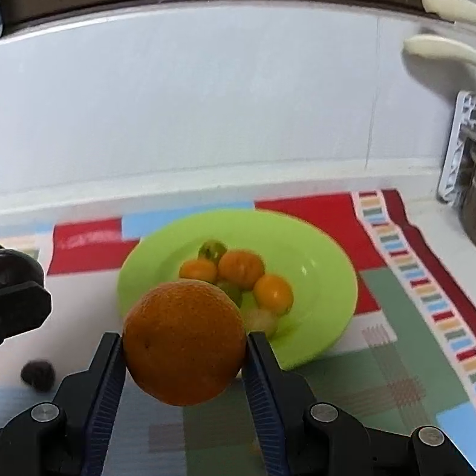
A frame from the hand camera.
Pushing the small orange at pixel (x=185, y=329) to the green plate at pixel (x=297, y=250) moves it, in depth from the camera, farther
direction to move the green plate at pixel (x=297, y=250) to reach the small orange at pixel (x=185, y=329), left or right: left
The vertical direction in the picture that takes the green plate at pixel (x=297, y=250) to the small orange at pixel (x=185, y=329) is down.
